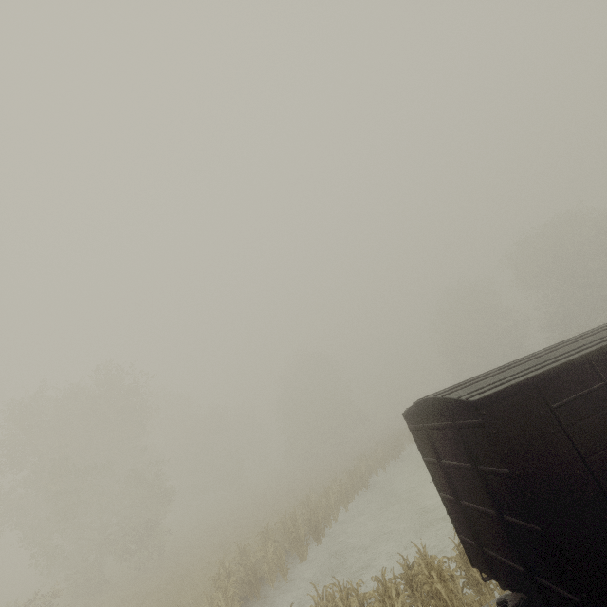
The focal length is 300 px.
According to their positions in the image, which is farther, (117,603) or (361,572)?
(117,603)

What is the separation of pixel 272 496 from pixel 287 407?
1782cm

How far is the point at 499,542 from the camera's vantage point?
235 inches

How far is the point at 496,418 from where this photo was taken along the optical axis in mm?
5340

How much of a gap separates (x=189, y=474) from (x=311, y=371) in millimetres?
24845

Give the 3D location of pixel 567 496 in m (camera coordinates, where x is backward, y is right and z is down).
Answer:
(-4.93, 4.29, 3.14)

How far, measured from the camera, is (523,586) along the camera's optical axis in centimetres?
567

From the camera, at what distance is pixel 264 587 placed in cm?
1470

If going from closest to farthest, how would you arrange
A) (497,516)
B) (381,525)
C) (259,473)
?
(497,516) < (381,525) < (259,473)

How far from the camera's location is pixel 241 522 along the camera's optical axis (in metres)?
27.0

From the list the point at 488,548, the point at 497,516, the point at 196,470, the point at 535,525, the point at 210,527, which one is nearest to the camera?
the point at 535,525

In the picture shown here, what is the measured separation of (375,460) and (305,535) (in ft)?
41.5

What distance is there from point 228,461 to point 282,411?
1111cm

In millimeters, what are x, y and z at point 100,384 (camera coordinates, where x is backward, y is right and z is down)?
(-27406, -18371, 7323)

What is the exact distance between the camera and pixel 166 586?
61.9 ft

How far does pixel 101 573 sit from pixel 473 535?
29632 mm

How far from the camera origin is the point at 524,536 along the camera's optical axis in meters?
5.22

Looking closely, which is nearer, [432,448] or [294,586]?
[432,448]

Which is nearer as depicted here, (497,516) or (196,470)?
(497,516)
